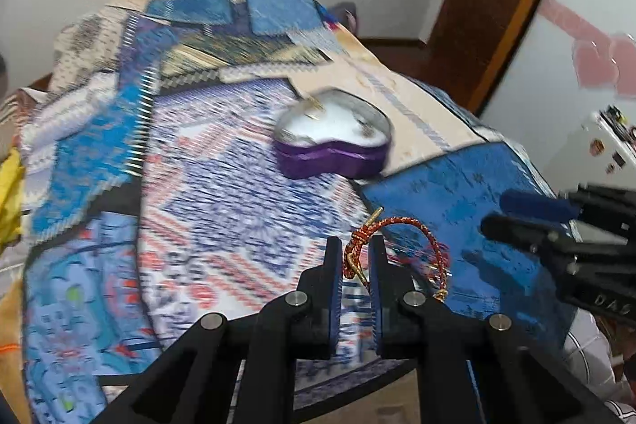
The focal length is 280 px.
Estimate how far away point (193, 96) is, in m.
0.270
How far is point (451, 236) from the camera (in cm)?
20.1
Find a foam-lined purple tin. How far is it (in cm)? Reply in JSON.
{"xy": [312, 148], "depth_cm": 21.0}
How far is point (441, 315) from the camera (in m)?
0.071
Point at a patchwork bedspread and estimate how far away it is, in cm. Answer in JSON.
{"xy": [162, 211], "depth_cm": 16.6}
